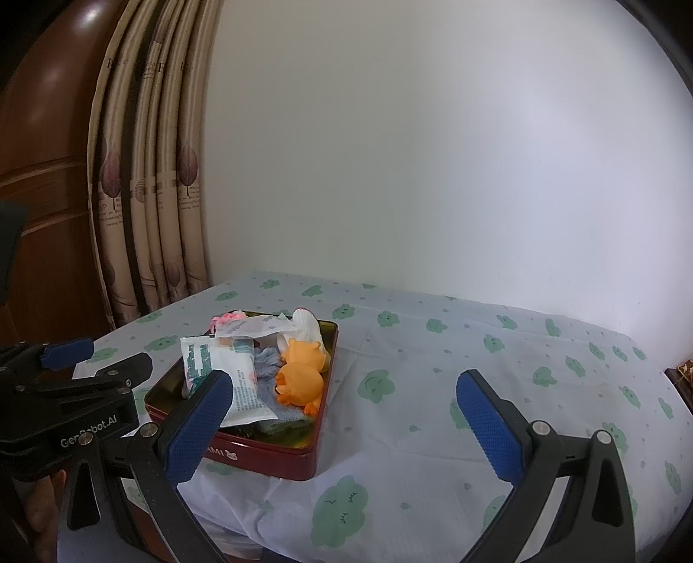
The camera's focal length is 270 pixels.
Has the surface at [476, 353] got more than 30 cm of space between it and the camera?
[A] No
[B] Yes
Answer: [B]
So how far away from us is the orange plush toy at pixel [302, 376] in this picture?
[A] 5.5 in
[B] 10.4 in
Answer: [B]
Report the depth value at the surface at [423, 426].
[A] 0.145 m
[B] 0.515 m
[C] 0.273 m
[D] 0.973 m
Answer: [C]
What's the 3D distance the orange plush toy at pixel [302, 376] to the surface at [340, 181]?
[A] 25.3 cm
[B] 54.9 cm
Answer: [B]
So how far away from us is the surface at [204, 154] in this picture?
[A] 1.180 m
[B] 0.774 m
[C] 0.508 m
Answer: [B]
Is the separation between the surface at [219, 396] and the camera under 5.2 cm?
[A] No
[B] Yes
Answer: [A]
